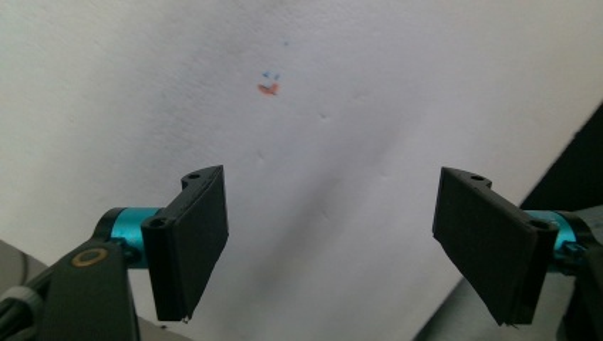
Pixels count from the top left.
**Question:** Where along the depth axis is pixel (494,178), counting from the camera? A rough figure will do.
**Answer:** Approximately 16 cm.

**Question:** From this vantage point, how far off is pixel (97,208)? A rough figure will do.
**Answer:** Approximately 15 cm.

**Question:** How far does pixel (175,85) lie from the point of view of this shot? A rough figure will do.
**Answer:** Approximately 14 cm.

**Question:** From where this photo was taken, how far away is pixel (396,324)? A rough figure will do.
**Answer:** Approximately 17 cm.

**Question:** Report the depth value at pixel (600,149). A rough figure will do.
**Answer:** Approximately 17 cm.

